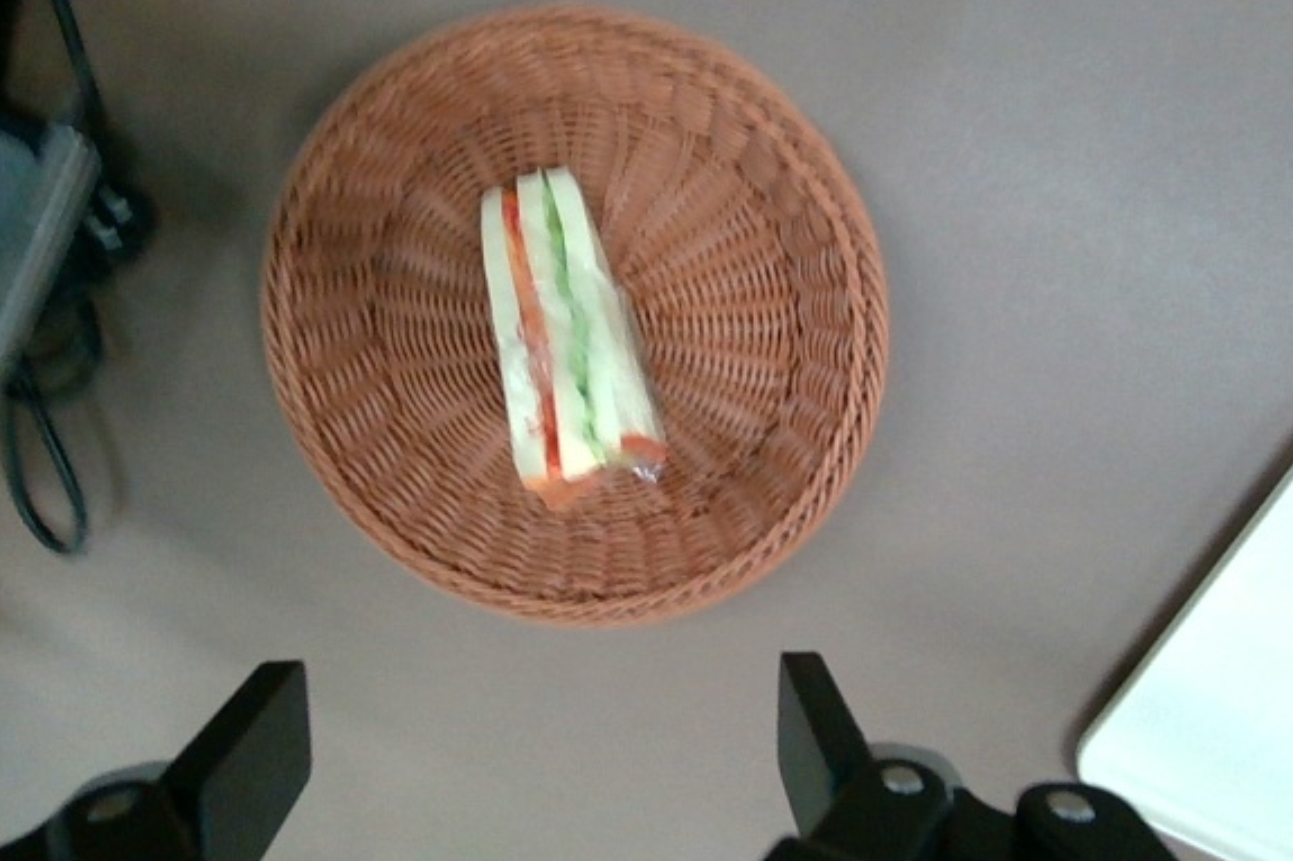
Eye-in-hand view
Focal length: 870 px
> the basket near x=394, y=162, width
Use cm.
28.6
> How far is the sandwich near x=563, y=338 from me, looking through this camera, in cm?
35.7
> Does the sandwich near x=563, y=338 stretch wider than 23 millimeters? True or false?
True
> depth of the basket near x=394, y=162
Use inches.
16.2
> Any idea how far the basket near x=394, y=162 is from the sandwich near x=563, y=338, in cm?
13.4
